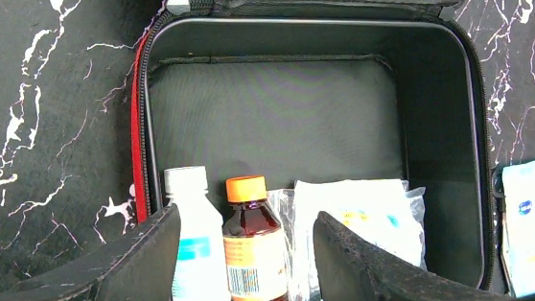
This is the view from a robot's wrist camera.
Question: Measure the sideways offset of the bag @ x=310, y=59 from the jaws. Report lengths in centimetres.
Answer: 5.2 cm to the right, roughly.

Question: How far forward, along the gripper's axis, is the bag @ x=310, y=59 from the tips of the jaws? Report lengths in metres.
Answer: Looks like 0.196 m.

